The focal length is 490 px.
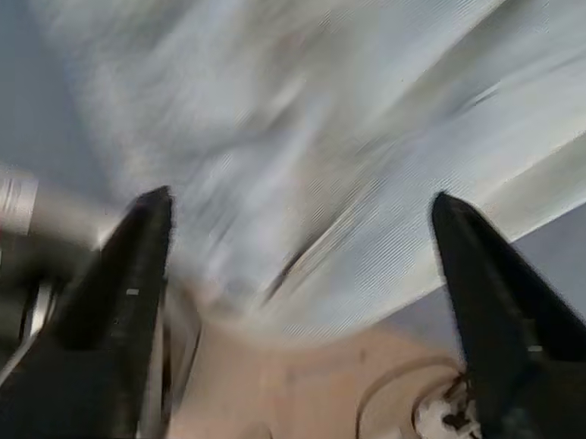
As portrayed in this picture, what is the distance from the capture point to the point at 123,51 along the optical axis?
255 millimetres

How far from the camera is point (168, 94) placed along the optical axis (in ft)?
0.848

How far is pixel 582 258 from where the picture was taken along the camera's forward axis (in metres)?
0.332

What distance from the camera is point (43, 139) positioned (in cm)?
26.9

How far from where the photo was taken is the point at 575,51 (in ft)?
0.912

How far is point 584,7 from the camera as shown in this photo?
0.266 meters

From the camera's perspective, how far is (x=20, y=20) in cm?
24.4

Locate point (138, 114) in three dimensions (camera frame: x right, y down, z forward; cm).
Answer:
(-8.8, -5.9, 26.9)

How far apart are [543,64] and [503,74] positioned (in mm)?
22

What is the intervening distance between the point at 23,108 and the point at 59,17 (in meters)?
0.054

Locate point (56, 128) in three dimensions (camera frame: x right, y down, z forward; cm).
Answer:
(-13.5, -5.2, 26.8)

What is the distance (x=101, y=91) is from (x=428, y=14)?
176mm

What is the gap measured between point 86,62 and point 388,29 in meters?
0.159

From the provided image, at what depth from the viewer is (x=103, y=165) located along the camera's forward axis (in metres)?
0.283

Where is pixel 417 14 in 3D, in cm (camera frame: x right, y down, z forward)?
(6.0, -10.0, 24.1)

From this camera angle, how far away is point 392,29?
0.241 metres
